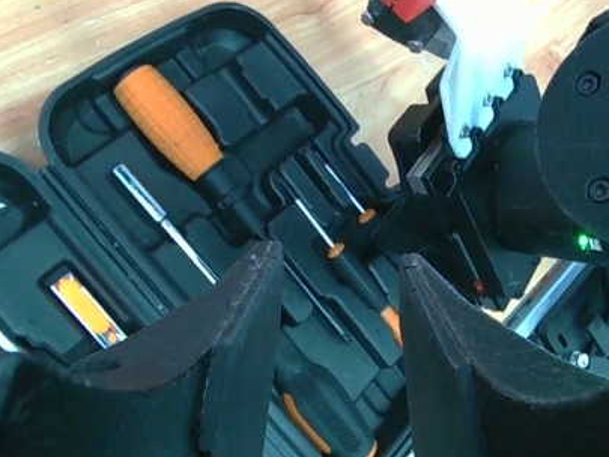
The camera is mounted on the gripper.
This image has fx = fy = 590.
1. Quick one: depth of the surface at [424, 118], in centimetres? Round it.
23 centimetres
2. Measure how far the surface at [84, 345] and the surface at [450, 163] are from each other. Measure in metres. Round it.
0.18 metres
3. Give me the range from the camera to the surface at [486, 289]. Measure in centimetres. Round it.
25 centimetres
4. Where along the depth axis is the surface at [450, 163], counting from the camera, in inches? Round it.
8 inches
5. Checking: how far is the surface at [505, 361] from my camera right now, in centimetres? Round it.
8 centimetres
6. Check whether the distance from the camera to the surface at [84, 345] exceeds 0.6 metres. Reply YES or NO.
NO
